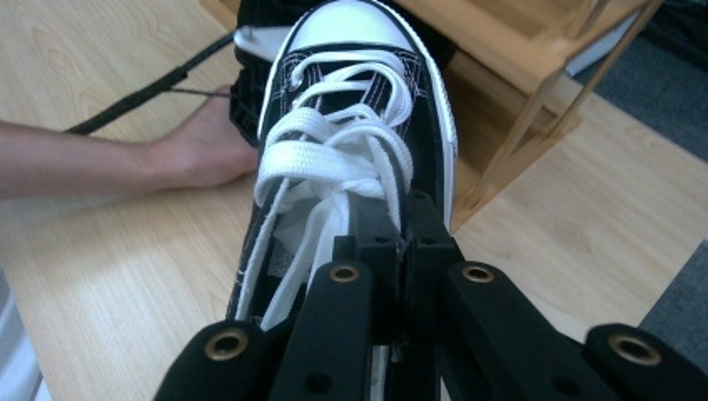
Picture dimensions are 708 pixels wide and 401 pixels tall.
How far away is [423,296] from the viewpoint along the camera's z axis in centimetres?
7.9

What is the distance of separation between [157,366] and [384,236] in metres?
0.276

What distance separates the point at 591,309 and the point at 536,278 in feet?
0.161

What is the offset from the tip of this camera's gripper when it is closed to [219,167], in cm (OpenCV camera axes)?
(-12.2, -3.4, 19.6)

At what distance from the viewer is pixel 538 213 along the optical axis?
0.351 m

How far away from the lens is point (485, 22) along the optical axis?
0.625ft

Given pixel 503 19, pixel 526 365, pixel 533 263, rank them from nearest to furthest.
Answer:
pixel 526 365
pixel 503 19
pixel 533 263

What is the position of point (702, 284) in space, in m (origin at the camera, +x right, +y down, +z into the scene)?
(0.908, 0.221, 0.941)

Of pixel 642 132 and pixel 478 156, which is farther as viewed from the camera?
pixel 642 132

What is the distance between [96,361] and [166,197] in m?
0.147

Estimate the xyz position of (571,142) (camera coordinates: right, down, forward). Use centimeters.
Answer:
(24.0, -6.3, 39.6)

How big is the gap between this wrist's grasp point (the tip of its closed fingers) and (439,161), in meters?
0.041

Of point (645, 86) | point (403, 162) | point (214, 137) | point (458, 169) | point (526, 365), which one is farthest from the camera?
point (645, 86)

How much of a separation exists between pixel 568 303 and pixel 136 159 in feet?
1.250

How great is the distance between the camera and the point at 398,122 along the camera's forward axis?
13.6 cm

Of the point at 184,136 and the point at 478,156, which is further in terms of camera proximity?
the point at 478,156

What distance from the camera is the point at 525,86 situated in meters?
0.179

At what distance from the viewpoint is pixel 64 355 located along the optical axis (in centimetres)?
27.9

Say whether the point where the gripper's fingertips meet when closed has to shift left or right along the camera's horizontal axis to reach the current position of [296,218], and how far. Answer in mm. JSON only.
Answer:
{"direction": "left", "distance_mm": 28}

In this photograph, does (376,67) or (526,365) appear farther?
(376,67)

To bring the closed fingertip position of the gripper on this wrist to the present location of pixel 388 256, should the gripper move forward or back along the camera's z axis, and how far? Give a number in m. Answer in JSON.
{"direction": "back", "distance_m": 0.034}

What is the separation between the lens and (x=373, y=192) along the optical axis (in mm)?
104

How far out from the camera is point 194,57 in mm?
278

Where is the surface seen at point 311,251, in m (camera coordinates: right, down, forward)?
(-0.013, 0.016, 0.112)

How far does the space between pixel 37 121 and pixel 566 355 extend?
1.709 feet

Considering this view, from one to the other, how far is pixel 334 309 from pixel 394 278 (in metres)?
0.022

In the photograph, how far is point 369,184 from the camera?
0.104m
